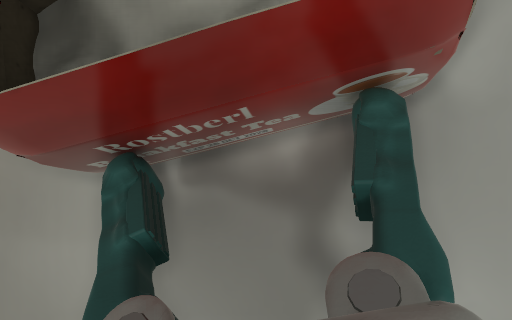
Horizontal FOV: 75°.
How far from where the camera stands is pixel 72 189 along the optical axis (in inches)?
6.21

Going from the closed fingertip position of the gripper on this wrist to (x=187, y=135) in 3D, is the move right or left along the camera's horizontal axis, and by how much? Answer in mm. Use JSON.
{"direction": "left", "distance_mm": 21}

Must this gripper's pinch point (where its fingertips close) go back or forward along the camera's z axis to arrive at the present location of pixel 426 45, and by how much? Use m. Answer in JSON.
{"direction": "back", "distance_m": 0.038}

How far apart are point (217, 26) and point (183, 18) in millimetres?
62

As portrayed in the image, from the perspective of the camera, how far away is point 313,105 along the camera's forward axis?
112 mm

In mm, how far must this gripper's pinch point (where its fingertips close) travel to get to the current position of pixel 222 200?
33

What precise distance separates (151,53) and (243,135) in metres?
0.07

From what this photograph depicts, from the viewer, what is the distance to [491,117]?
12.9 cm

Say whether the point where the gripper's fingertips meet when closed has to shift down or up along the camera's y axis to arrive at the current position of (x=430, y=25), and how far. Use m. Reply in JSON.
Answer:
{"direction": "up", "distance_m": 0.026}

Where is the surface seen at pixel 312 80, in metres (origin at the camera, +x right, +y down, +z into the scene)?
(0.015, -0.022, 0.091)

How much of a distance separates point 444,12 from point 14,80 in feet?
0.43

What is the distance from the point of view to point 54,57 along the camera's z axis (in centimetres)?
12.6

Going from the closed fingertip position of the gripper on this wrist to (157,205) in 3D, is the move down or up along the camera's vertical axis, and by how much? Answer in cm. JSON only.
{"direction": "down", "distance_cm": 2.1}

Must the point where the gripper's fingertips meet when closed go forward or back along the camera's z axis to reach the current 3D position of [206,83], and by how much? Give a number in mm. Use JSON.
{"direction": "back", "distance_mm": 40}

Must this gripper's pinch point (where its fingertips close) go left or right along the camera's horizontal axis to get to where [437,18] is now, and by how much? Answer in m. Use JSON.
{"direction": "right", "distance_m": 0.043}

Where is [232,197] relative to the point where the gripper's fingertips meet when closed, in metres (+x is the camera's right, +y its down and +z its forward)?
(-0.008, 0.022, 0.020)

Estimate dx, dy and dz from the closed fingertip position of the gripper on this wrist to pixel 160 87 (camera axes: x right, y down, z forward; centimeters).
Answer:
(-2.1, -1.2, -4.2)

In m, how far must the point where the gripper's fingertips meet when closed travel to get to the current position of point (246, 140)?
0.02

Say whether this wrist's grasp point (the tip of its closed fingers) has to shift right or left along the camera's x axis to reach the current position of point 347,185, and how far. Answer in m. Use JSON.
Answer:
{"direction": "right", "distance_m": 0.039}

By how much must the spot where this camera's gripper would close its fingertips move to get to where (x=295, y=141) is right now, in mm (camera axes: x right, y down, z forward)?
(19, -2, 19)
